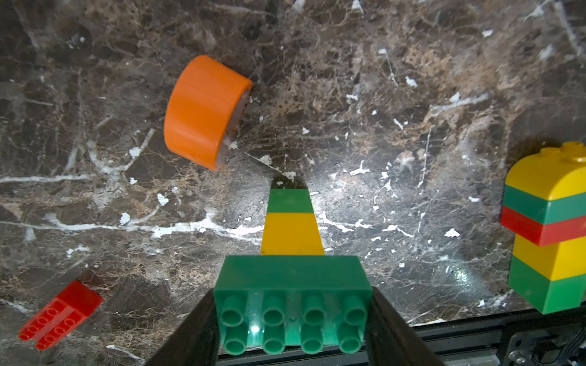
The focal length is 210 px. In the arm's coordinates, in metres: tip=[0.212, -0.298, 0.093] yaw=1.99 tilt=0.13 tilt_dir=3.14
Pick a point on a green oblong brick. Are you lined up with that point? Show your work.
Green oblong brick: at (291, 201)
Spot straight below the gripper: (290, 299)
Gap right in the image ≈ 0.005 m
Gap up in the image ≈ 0.019 m
Image right, in the arm's axes = (cos(yaw), sin(yaw)) = (cos(1.99), sin(1.99)) = (-0.407, 0.913)
Image up, in the arm's axes = (-sin(yaw), cos(yaw)) = (-0.913, -0.407)
Move = gap right × image right + gap up × image up = 0.005 × (-0.407, 0.913) + 0.019 × (-0.913, -0.407) = (-0.019, -0.003) m
Goal = tip + move = (0.212, -0.298) + (-0.019, -0.003) = (0.193, -0.301) m
Length of the move = √((-0.019)² + (-0.003)²) = 0.019 m
Lined up (within 0.02 m)? 0.019 < 0.02, so yes
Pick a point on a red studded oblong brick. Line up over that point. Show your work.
Red studded oblong brick: at (76, 301)
Spot straight below the gripper: (290, 299)
Gap right in the image ≈ -0.193 m
Gap up in the image ≈ -0.079 m
Image right, in the arm's axes = (cos(yaw), sin(yaw)) = (cos(1.99), sin(1.99)) = (-0.407, 0.913)
Image up, in the arm's axes = (-sin(yaw), cos(yaw)) = (-0.913, -0.407)
Move = gap right × image right + gap up × image up = -0.193 × (-0.407, 0.913) + (-0.079) × (-0.913, -0.407) = (0.151, -0.144) m
Goal = tip + move = (0.212, -0.298) + (0.151, -0.144) = (0.363, -0.442) m
Length of the move = √(0.151² + (-0.144)²) = 0.209 m
Lined up to begin with (within 0.02 m)? 0.209 ≥ 0.02, so no
